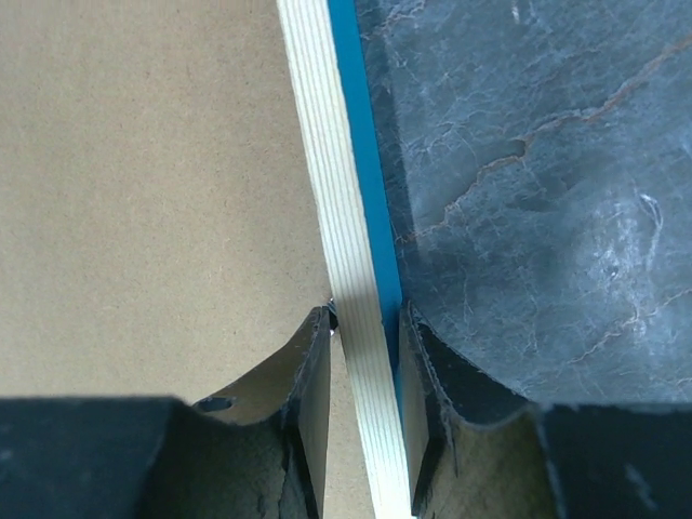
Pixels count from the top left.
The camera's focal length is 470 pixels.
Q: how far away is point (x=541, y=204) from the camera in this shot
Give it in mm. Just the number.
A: 129
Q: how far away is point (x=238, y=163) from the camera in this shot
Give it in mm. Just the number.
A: 153
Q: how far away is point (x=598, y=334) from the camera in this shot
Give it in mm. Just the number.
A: 132
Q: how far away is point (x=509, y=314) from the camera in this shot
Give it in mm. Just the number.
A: 140
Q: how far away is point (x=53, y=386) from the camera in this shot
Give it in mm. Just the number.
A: 220
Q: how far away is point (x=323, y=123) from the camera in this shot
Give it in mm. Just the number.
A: 131
